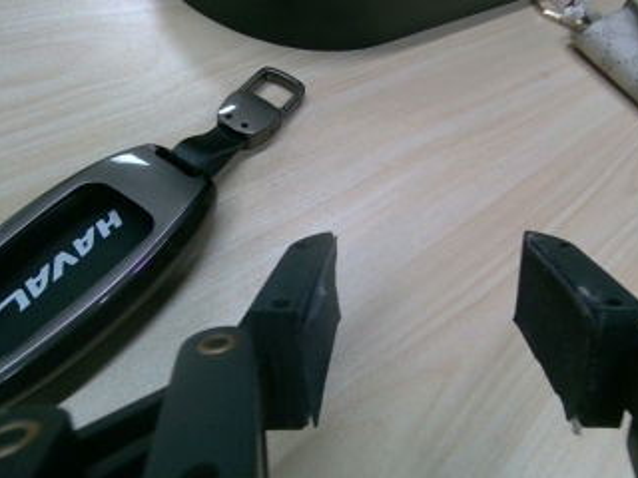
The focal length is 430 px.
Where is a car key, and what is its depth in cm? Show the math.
Location: (68, 265)
Endpoints: (72, 177), (159, 284)
Apparent size = √((159 - 72)² + (284 - 177)²) = 138 px
Real size ≈ 4.0 cm
Distance from the camera = focal length · real size / apparent size = 430 · 4.0 / 138 = 12.5 cm
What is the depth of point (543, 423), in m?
0.14
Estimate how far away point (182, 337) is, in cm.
12.7
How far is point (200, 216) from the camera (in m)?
0.13
